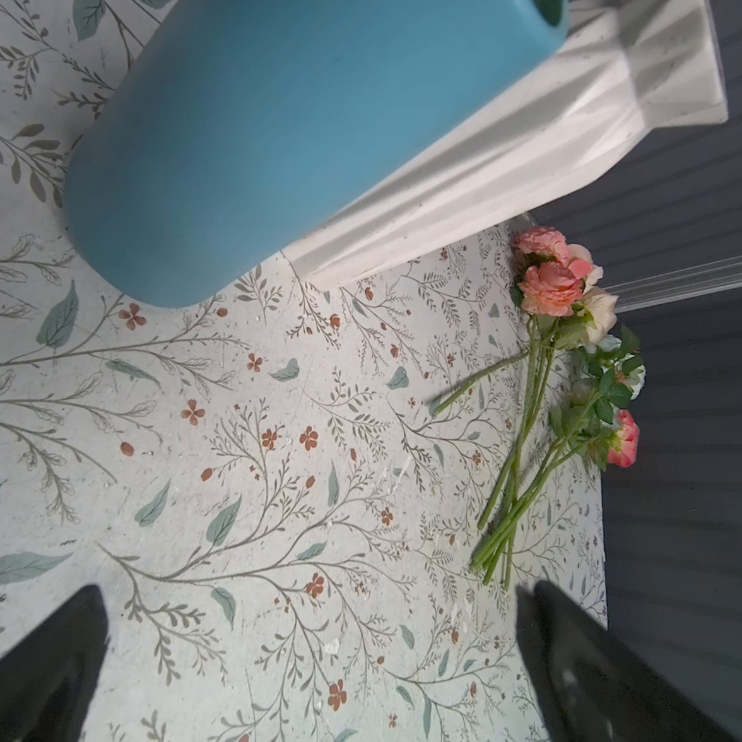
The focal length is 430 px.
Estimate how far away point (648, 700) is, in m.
0.062
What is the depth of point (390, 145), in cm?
12.8
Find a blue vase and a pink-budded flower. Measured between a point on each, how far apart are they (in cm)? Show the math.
Blue vase: at (286, 91), depth ≈ 11.8 cm
Pink-budded flower: at (551, 288), depth ≈ 55.9 cm
Gap in the image plane ≈ 32.0 cm
Depth gap = 55.9 − 11.8 = 44.1 cm
Distance = √(gap in the image plane² + depth gap²) = √(32.0² + 44.1²) = 54.5 cm
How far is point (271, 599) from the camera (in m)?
0.277
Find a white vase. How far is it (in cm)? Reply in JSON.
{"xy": [631, 77], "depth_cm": 16.9}
